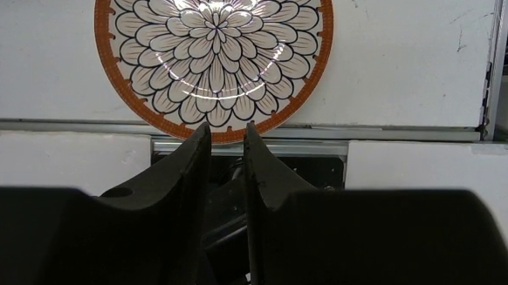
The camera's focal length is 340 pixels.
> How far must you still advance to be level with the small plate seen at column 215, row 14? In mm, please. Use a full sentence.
The remaining forward travel before the fingers are even with the small plate seen at column 215, row 14 is 175 millimetres.
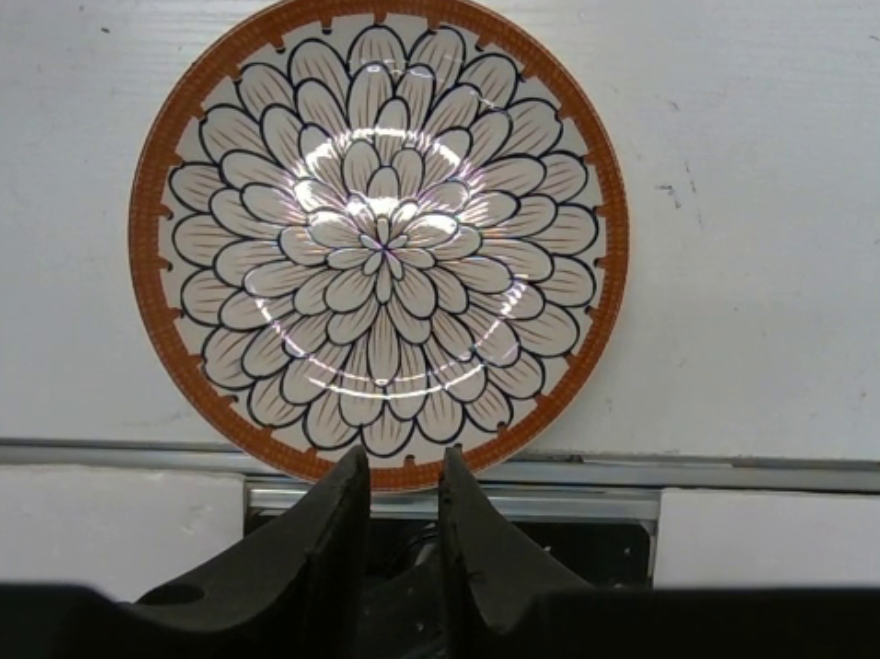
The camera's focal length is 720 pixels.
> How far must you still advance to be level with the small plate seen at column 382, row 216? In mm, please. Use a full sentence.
The remaining forward travel before the fingers are even with the small plate seen at column 382, row 216 is 177 millimetres.
